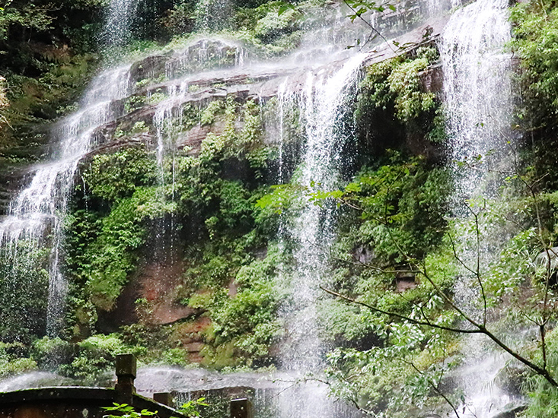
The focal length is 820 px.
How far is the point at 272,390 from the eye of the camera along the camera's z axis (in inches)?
664

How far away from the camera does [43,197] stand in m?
21.1

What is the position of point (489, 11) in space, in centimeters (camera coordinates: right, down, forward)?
(441, -418, 1772)

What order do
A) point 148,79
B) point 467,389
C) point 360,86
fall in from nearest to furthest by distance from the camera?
point 467,389, point 360,86, point 148,79

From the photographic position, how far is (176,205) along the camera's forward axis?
20889 millimetres

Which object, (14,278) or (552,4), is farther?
(14,278)

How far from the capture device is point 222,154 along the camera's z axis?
67.6 feet

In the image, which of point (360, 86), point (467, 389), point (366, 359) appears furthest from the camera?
point (360, 86)

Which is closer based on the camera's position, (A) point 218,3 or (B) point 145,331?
(B) point 145,331

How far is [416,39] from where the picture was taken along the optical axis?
18838 mm

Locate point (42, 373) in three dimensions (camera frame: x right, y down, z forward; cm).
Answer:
(-550, 383, 1859)

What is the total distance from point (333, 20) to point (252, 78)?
10.9 ft

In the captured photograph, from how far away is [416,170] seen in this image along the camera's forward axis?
61.1ft

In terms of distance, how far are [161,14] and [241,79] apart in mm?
6347

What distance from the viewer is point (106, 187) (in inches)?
842

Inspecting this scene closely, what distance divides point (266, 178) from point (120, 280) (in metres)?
4.58

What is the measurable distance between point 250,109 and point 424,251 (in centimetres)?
573

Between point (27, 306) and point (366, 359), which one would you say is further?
point (27, 306)

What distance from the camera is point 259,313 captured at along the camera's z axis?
19167mm

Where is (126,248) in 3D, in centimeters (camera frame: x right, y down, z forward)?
(-398, 103, 2105)

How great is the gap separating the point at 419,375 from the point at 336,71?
10358mm

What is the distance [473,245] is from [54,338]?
36.6ft

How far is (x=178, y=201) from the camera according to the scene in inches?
825
